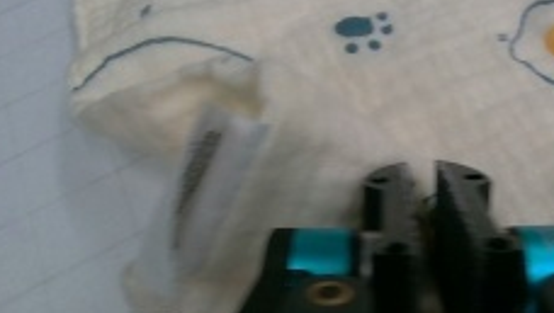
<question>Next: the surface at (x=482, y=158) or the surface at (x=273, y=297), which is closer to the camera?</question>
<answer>The surface at (x=273, y=297)</answer>
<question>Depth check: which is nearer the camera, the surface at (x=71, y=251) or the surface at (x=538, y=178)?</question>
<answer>The surface at (x=538, y=178)</answer>
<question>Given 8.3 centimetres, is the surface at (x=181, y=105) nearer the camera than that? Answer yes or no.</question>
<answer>No</answer>
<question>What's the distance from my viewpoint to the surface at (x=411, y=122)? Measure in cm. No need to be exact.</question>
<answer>12 centimetres</answer>
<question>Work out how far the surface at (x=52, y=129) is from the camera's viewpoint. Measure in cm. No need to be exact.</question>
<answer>15 centimetres</answer>
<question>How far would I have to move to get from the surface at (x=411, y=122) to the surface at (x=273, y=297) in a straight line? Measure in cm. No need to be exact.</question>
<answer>7 centimetres</answer>
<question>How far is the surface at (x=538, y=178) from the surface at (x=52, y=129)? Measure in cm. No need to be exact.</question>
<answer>13 centimetres</answer>
